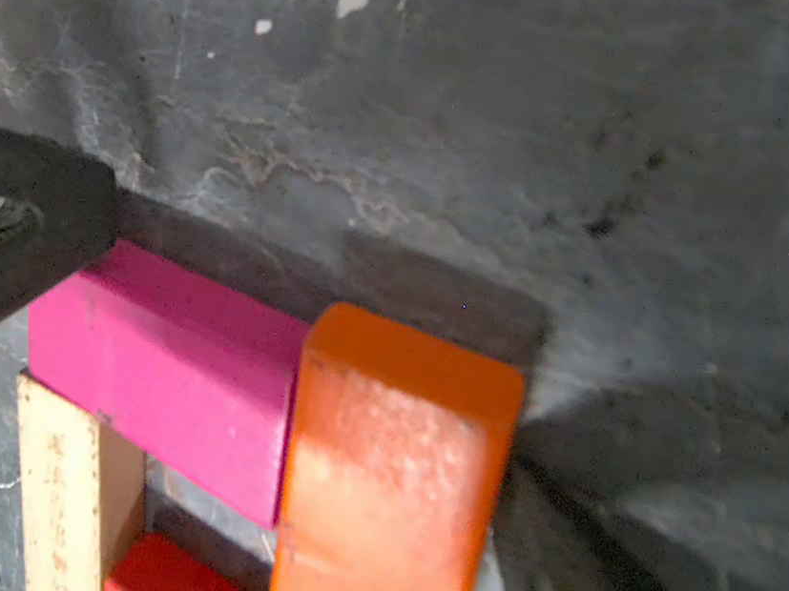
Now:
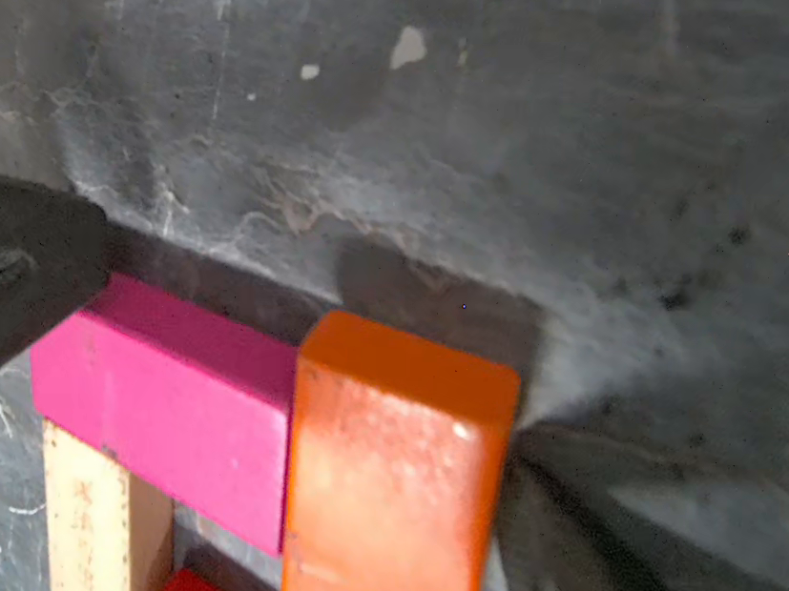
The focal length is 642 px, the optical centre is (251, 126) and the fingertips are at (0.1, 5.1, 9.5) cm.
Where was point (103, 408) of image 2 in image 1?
[100, 371]
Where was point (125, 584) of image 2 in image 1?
[95, 537]
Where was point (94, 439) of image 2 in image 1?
[86, 401]
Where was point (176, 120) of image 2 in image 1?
[142, 82]
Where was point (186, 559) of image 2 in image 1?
[155, 517]
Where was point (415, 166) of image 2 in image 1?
[361, 112]
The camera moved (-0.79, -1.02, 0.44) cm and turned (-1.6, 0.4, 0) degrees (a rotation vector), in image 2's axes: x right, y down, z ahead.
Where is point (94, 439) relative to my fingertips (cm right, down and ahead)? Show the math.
Match in image 1: (86, 401)
Lens distortion: small
Without the rotation = (86, 401) rotated by (1.6, -0.4, 0) degrees = (83, 381)
Shift in y = 381 - 439 = -58 px
Pixels from centre = 381 - 126 = 255 px
Depth = (focal length * move down - pixels from centre * move ahead) / shift = (642 * (-1.02) - 255 * 0.44) / (-58) = (-654.84 - 112.2) / (-58) = -767.04 / (-58) = 13.2 cm
Right of the camera ≈ -3.2 cm
Down from the camera ≈ 6.0 cm
From the fingertips = (right, down, depth) - fingertips = (-3.2, 6.0, 13.2) - (0.1, 5.1, 9.5) = (-3.3, 0.9, 3.7) cm
Is that point where the fingertips would close? no
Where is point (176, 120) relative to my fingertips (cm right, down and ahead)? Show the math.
Match in image 1: (142, 82)
Lens distortion: small
Without the rotation = (142, 82) rotated by (1.6, -0.4, 0) degrees = (137, 64)
Shift in y = 64 - 120 = -56 px
Pixels from centre = 64 - 126 = -62 px
Depth = (focal length * move down - pixels from centre * move ahead) / shift = (642 * (-1.02) - (-62) * 0.44) / (-56) = (-654.84 - (-27.28)) / (-56) = -627.56 / (-56) = 11.2 cm
Right of the camera = (x - centre x) * depth / focal length = (176 - 251) * 11.2 / 642 = -1.3 cm
Down from the camera = (y - centre y) * depth / focal length = (120 - 126) * 11.2 / 642 = -0.1 cm
From the fingertips = (right, down, depth) - fingertips = (-1.3, -0.1, 11.2) - (0.1, 5.1, 9.5) = (-1.4, -5.2, 1.7) cm
Is that point where the fingertips would close? no
